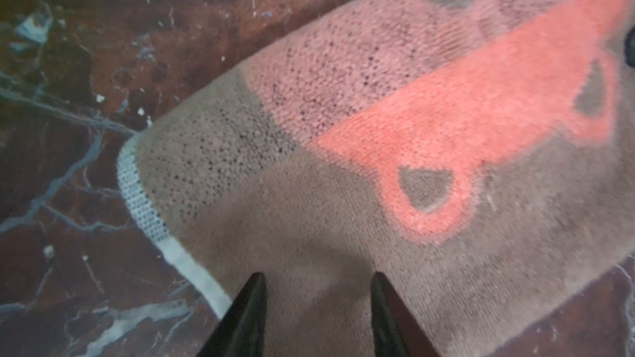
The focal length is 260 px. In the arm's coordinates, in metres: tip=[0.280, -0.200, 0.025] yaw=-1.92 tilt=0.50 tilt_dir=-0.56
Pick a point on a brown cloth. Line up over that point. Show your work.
Brown cloth: at (442, 141)
Spot straight below the gripper: (315, 285)
Offset right in the picture ~ 0.048 m
Offset up in the picture ~ 0.050 m
Picture right, in the arm's axes = (cos(yaw), sin(yaw)) = (cos(-1.92), sin(-1.92)) = (-0.342, -0.940)
Picture up, in the arm's axes = (-sin(yaw), cos(yaw)) = (0.940, -0.342)
Move = offset right * picture right + offset up * picture up = 0.048 * (-0.342, -0.940) + 0.050 * (0.940, -0.342) = (0.031, -0.062) m
Goal = tip + move = (0.280, -0.200) + (0.031, -0.062) = (0.311, -0.262) m
Distance to move = sqrt(0.031**2 + (-0.062)**2) = 0.069 m
Lined up to begin with (within 0.02 m)? 0.069 >= 0.02, so no
